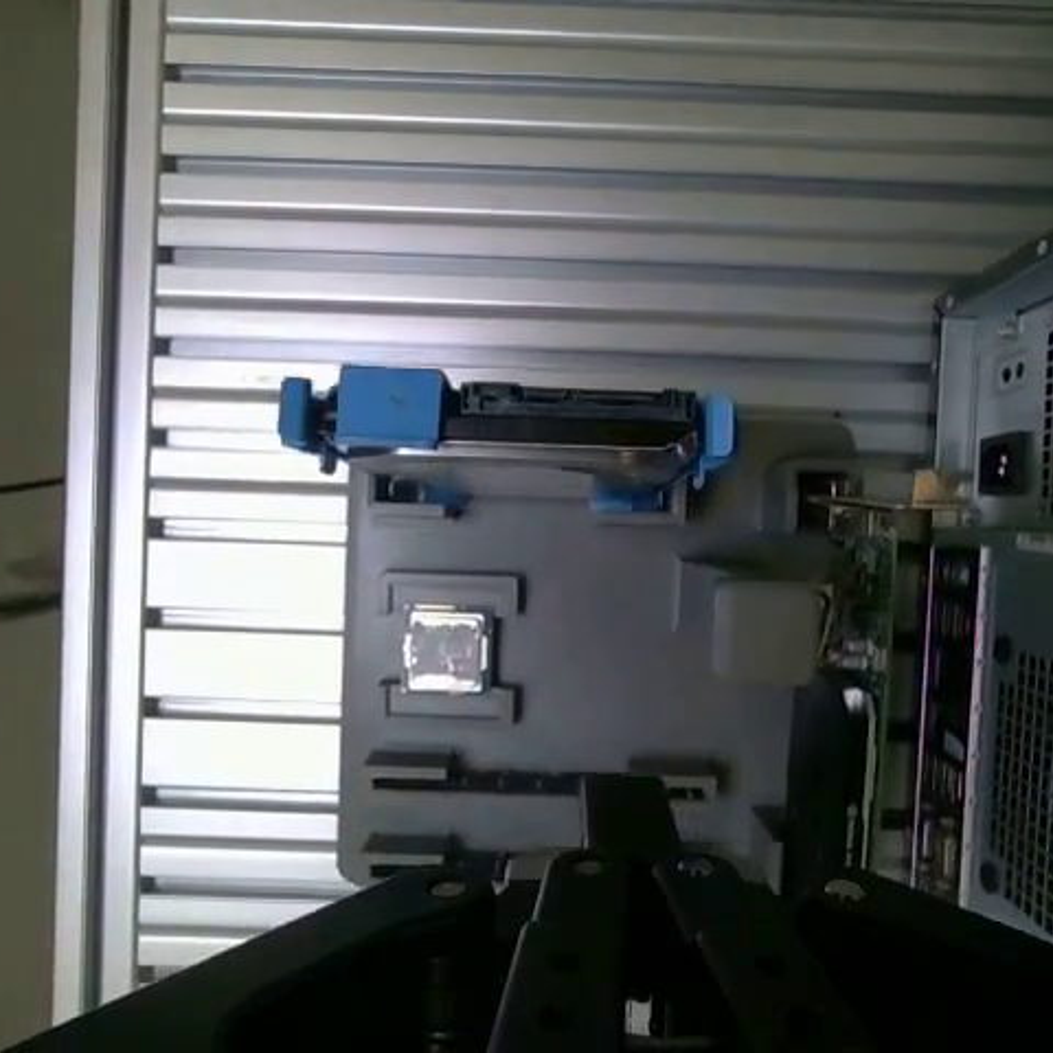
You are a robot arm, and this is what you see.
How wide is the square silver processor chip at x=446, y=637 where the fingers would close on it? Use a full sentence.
To grasp the square silver processor chip at x=446, y=637, the gripper must open about 3.4 centimetres.
